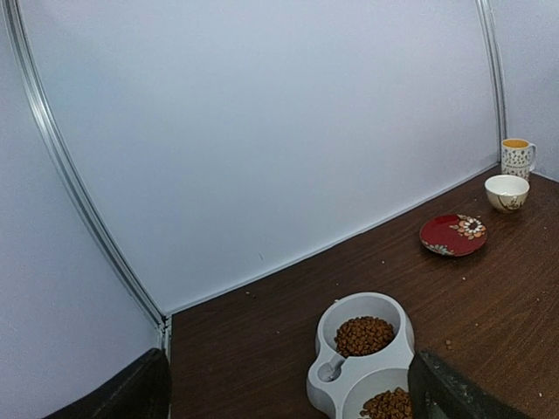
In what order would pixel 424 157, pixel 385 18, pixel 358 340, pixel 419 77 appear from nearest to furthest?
pixel 358 340
pixel 385 18
pixel 419 77
pixel 424 157

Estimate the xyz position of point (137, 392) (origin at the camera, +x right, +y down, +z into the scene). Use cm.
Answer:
(-4.5, 5.2, 6.9)

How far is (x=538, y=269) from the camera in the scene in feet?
1.352

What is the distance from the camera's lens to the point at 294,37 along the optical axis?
21.72 inches

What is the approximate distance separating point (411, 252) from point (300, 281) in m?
0.252

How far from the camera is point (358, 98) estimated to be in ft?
2.088

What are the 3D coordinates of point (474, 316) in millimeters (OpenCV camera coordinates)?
(310, 162, 400)

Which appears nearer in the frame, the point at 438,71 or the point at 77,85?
the point at 77,85

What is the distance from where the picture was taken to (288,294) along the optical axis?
0.609 m

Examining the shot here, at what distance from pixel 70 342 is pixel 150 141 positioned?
0.410 meters

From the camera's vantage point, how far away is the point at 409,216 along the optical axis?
727mm

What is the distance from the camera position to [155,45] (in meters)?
0.482

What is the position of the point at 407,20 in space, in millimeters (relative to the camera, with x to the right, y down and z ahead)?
(309, -509, 594)

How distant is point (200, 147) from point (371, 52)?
1.491 ft

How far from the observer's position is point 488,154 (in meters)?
0.818

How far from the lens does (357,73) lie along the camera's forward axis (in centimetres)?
61.6

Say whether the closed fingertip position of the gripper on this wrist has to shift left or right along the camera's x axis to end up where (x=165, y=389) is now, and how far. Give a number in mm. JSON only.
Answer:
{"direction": "left", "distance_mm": 45}

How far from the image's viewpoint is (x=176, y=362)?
1.683 ft

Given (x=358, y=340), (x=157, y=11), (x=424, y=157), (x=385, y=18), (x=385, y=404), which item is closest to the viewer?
(x=385, y=404)

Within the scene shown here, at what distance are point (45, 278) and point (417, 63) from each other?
0.917 metres

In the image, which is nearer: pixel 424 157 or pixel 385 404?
pixel 385 404

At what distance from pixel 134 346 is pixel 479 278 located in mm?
695

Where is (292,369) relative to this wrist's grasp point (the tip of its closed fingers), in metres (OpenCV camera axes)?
(0.007, 0.195, 0.346)

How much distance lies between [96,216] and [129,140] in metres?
0.184

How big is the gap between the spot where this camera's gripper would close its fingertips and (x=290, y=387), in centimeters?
38.0

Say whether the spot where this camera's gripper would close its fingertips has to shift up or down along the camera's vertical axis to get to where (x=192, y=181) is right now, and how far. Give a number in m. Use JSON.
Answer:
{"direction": "up", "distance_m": 0.133}

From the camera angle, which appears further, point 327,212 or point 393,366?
point 327,212
